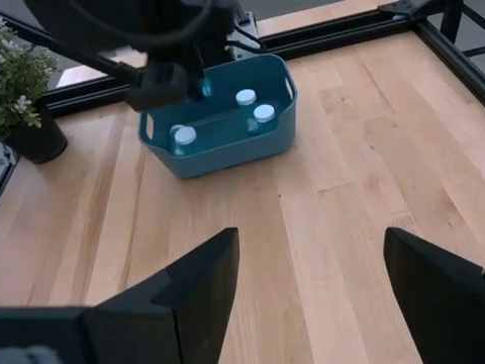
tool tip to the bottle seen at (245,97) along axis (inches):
14.0
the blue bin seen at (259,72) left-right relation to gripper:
left
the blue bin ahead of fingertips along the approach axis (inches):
16.3
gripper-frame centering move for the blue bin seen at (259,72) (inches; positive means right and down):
-1.6, -1.6
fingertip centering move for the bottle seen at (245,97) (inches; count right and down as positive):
-2.3, -0.4
